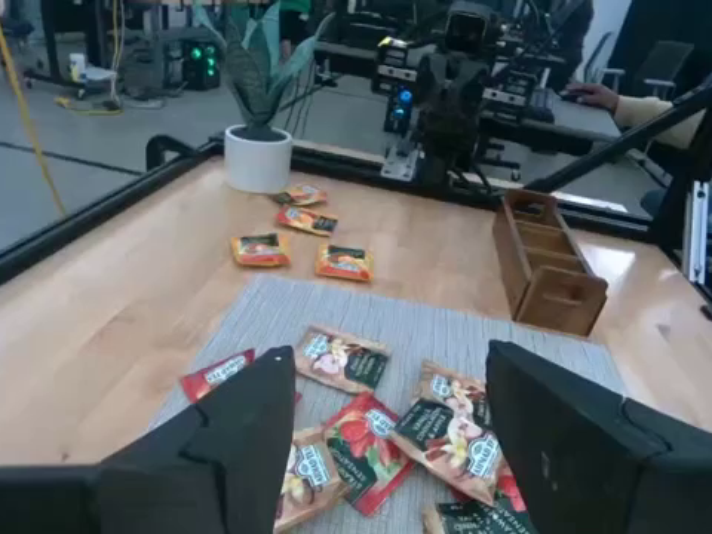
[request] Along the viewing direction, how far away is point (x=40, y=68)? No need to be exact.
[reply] About 385 centimetres.
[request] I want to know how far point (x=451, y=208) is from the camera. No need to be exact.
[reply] The camera is 73 centimetres from point (x=451, y=208).
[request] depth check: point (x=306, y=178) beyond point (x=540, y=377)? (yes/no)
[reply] Yes
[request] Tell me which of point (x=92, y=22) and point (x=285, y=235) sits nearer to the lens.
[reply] The nearer one is point (x=285, y=235).
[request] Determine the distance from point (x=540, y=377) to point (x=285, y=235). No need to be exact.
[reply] My estimate is 51 centimetres.
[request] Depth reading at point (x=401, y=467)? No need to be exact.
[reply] It's roughly 30 centimetres from the lens.
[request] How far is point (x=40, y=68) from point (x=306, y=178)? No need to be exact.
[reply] The distance is about 425 centimetres.
